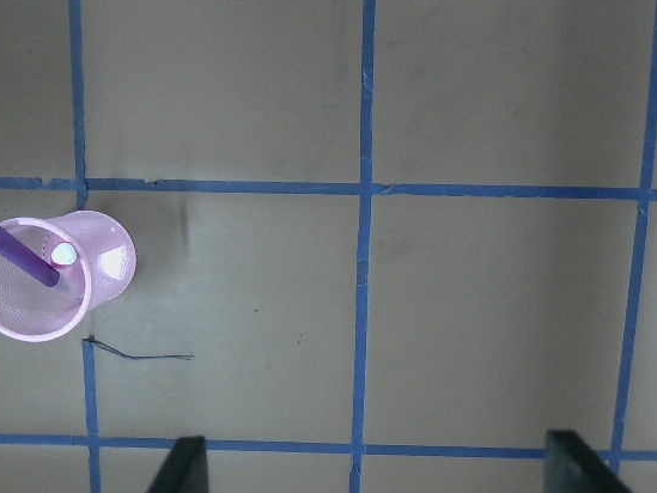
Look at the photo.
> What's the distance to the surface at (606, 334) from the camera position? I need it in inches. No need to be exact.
Around 19in.
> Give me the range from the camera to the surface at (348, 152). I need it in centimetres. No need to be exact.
Approximately 47cm.
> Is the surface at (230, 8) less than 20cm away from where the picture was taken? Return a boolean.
false
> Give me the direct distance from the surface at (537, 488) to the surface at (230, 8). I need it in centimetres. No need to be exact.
51cm or so.
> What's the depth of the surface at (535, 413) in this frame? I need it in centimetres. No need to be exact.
Roughly 50cm.
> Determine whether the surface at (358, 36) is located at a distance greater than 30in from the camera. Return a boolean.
false
